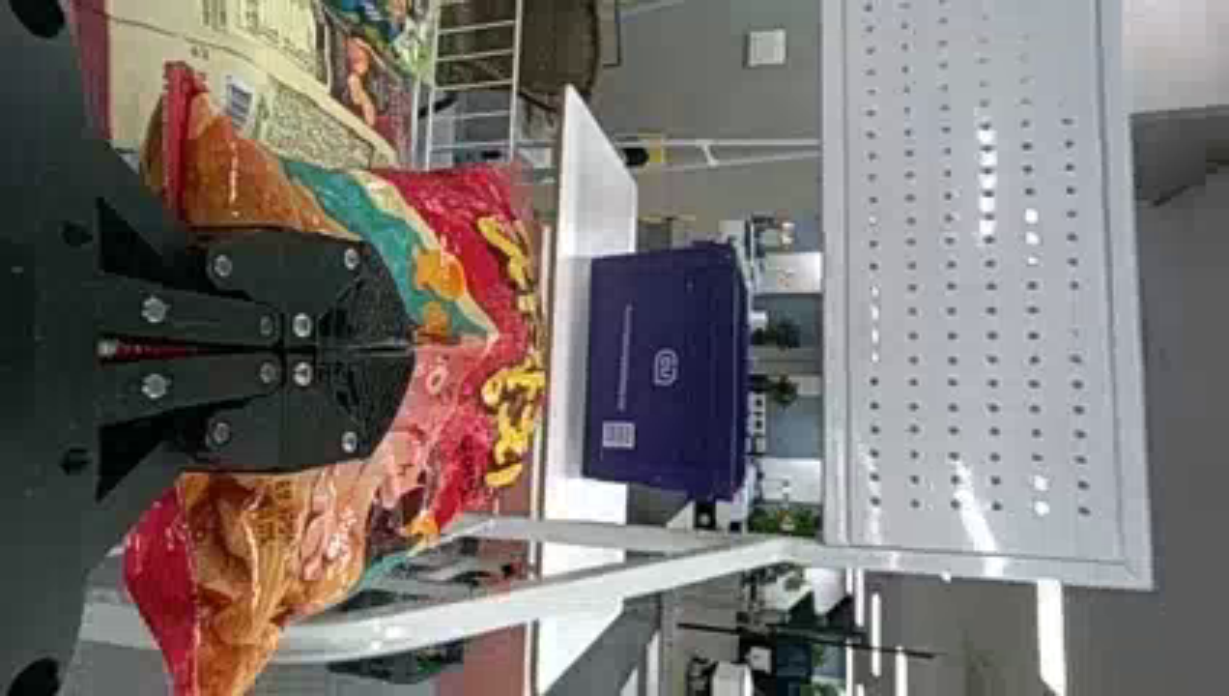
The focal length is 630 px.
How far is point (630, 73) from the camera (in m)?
2.370
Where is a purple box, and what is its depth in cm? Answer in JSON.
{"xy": [668, 303], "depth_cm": 134.8}
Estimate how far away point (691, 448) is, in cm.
128.1
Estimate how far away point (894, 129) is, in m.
0.450
